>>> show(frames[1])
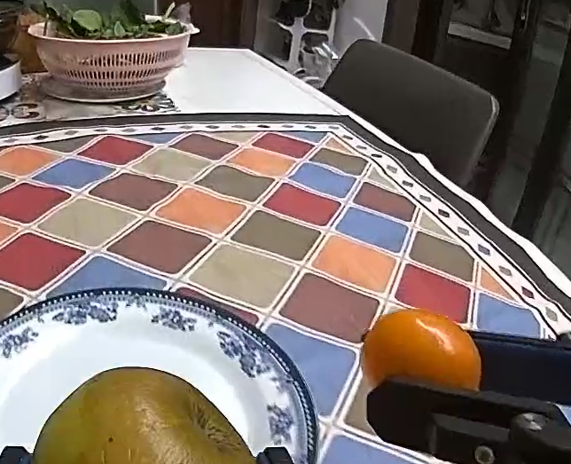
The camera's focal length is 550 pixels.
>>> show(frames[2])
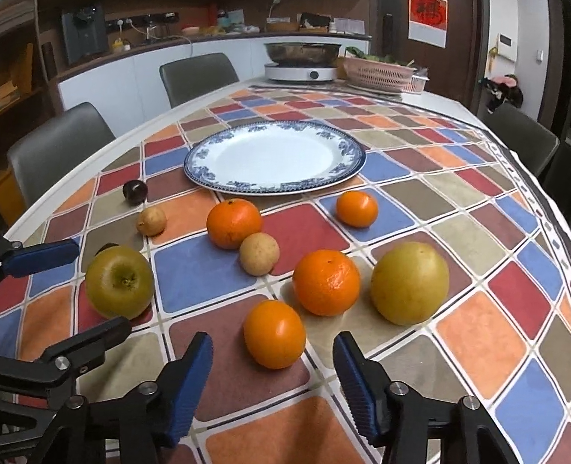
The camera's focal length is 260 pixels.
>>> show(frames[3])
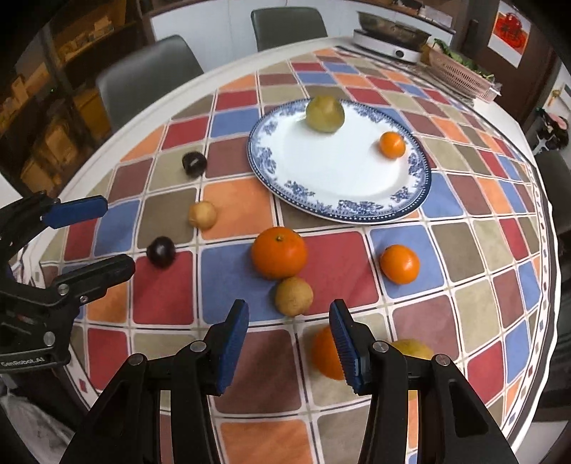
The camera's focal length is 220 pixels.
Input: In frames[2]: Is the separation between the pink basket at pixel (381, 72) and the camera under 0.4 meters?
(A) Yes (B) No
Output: B
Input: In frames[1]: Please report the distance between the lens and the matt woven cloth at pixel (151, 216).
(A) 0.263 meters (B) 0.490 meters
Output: B
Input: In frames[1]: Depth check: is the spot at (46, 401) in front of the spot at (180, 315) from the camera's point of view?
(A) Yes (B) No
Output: A
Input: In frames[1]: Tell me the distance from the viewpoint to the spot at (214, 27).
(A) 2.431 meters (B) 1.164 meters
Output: A
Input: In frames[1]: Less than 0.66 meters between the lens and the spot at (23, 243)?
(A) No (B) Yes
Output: B
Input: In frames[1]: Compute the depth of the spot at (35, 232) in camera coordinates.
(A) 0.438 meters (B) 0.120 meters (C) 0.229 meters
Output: A
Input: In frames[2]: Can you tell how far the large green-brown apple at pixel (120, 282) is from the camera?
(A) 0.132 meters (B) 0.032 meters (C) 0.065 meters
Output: A
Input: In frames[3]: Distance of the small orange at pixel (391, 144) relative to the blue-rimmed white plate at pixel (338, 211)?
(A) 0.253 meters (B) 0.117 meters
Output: B
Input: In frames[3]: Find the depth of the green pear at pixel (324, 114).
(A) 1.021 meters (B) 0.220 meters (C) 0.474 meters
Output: B
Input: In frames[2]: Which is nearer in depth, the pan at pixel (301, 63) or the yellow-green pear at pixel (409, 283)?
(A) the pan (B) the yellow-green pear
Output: B
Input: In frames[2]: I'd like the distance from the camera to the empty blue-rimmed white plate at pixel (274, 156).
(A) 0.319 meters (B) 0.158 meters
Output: A
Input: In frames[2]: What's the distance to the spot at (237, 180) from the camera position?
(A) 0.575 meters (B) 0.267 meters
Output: B
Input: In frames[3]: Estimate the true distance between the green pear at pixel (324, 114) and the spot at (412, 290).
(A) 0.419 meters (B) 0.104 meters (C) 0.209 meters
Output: C
